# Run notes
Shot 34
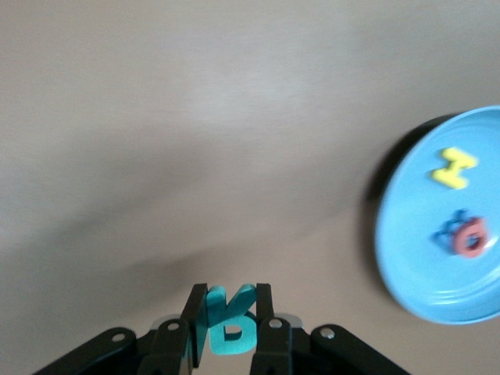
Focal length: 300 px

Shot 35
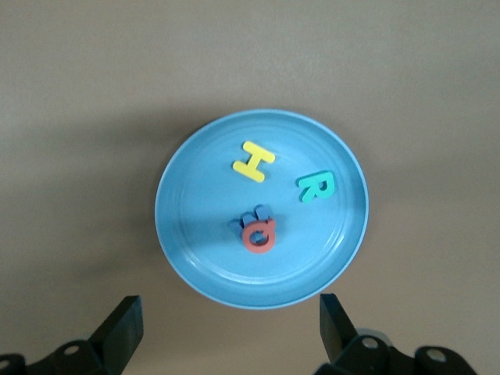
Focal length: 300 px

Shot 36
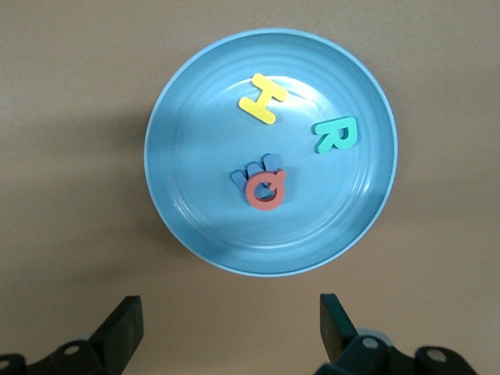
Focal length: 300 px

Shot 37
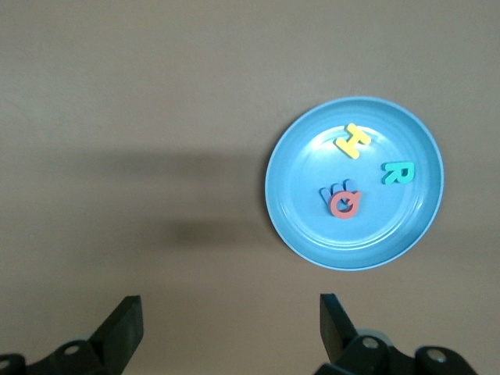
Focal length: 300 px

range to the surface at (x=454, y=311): 38.7 centimetres
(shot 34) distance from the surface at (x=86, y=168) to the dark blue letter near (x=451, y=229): 31.3 centimetres
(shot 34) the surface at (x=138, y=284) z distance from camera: 24.4 centimetres
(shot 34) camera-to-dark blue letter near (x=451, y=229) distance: 27.4 centimetres
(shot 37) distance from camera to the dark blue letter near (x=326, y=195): 35.2 centimetres
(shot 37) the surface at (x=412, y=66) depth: 33.6 centimetres
